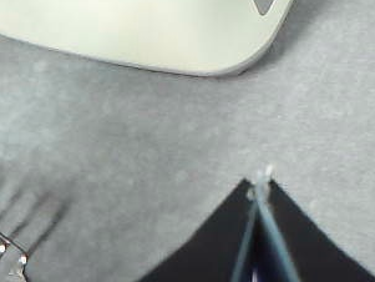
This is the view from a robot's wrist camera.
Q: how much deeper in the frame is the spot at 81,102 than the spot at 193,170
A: In this image, the spot at 81,102 is behind the spot at 193,170 by roughly 5.7 centimeters.
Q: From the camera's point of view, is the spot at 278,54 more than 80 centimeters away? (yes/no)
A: No
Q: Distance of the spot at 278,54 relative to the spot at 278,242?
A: A string stretched from the spot at 278,242 to the spot at 278,54 would measure 29.1 centimeters.
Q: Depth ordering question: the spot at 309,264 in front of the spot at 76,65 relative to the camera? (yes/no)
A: Yes
